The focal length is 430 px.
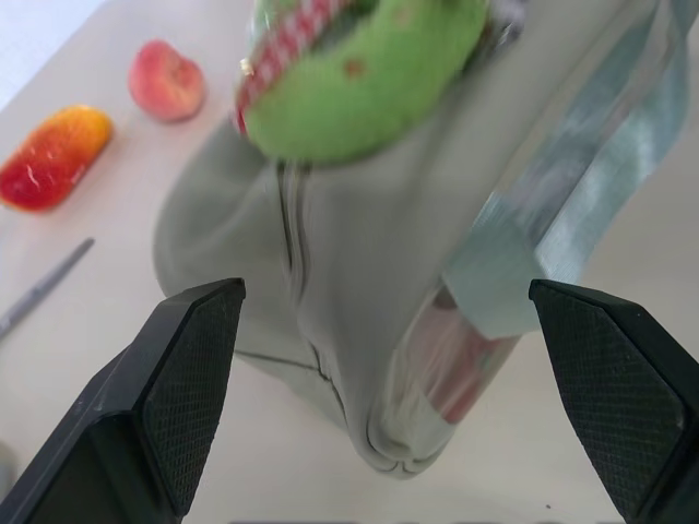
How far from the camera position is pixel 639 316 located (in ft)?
0.246

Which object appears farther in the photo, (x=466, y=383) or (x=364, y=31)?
(x=466, y=383)

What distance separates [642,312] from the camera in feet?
0.249

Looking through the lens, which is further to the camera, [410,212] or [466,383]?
[466,383]

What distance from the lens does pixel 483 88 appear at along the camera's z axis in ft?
0.338

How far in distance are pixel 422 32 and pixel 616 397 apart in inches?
3.43

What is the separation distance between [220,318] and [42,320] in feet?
0.971

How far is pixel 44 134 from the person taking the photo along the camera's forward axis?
1.138 ft

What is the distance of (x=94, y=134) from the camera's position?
14.50 inches

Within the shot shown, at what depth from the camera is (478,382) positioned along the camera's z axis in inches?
7.74

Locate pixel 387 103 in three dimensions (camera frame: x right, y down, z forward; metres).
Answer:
(0.009, -0.039, 0.104)

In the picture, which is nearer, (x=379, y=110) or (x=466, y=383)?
(x=379, y=110)

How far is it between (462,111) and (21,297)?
1.186 feet

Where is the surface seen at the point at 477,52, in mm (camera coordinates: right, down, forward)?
(32, -53, 106)

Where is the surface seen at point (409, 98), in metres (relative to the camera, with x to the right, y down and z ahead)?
(0.014, -0.040, 0.104)

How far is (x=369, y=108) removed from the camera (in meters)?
0.104

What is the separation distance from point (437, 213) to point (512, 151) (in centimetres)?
2.3

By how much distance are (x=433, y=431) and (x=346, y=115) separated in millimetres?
137

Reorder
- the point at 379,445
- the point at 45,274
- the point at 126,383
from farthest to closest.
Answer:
the point at 45,274, the point at 379,445, the point at 126,383

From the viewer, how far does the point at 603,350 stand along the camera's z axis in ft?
0.252

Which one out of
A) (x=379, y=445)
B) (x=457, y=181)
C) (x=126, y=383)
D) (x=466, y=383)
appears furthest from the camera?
(x=466, y=383)

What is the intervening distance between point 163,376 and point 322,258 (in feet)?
0.152

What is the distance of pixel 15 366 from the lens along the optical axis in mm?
296
